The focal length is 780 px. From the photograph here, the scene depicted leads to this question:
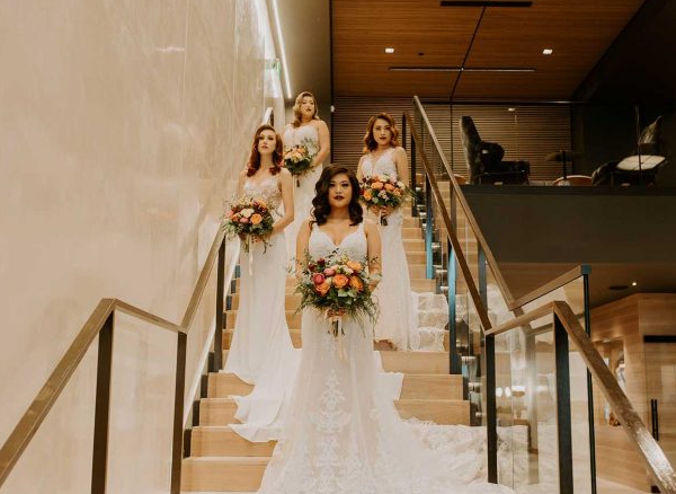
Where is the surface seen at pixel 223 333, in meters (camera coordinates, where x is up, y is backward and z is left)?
(-0.75, -6.80, 1.00)

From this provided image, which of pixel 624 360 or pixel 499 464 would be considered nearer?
pixel 499 464

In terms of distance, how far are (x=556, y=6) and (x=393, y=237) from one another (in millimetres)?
6478

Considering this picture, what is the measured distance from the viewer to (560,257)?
9.86 meters

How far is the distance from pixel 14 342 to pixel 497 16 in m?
11.0

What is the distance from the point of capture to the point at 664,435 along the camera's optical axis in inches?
557

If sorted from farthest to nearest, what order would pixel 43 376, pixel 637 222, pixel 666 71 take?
pixel 666 71, pixel 637 222, pixel 43 376

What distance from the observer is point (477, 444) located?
4.98m

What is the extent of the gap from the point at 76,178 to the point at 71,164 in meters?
0.07

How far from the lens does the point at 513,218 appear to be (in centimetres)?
995

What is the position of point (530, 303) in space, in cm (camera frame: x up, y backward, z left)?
(-30, -406, -101)

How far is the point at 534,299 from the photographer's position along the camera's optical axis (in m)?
3.93

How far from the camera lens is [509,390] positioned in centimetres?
443

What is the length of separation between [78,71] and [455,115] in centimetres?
891

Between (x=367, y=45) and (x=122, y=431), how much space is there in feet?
34.9

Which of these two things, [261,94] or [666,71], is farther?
[666,71]

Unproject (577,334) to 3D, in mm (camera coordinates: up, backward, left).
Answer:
(-337, -2995, -924)

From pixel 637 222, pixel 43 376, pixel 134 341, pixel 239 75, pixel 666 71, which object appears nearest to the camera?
pixel 43 376

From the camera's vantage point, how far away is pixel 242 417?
532 cm

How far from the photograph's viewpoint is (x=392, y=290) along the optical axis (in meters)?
6.85

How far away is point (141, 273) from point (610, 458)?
1267 centimetres

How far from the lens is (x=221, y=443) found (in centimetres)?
510

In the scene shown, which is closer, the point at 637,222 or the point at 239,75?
the point at 239,75
